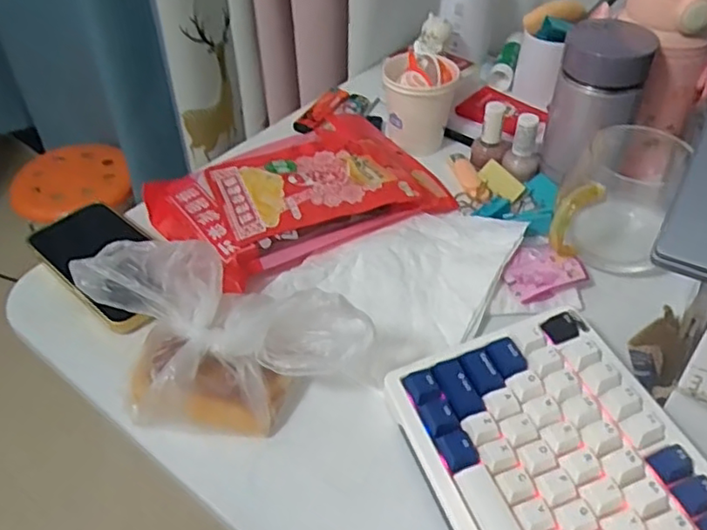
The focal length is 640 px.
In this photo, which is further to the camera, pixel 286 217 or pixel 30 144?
pixel 30 144

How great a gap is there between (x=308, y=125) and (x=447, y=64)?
153mm

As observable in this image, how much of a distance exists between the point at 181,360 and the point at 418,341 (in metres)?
0.162

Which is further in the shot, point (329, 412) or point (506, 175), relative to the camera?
point (506, 175)

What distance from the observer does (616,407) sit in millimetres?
370

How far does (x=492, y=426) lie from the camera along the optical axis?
1.225 feet

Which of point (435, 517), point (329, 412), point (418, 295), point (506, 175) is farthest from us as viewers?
point (506, 175)

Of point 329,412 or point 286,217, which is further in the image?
point 286,217

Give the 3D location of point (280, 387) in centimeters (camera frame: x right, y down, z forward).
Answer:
(-4.7, 7.9, 41.3)

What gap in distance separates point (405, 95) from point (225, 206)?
0.641 feet

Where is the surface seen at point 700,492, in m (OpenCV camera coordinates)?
(0.180, 0.118, 0.330)

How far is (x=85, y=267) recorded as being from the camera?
43.1 cm

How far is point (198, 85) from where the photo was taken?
0.948 metres

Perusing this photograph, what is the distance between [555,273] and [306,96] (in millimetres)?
490

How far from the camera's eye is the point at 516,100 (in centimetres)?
65.5

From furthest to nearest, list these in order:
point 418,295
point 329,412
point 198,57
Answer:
point 198,57, point 418,295, point 329,412

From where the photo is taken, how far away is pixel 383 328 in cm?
46.3

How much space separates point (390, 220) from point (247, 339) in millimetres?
189

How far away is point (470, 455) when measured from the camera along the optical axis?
1.187 feet

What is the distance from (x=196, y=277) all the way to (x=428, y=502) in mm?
206

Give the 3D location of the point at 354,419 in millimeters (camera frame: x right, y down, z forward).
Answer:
(1, 99, 410)

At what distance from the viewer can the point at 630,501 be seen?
333 mm

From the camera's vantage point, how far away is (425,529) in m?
0.353
